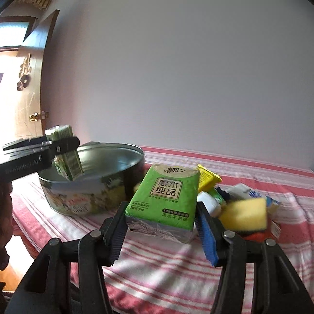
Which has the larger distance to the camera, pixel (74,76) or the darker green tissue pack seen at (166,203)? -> pixel (74,76)
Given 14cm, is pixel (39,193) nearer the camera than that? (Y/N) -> N
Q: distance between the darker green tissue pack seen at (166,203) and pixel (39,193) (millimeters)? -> 386mm
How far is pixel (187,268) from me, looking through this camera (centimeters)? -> 15.1cm
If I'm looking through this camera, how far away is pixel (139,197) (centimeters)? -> 11.2cm
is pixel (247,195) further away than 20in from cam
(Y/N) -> N
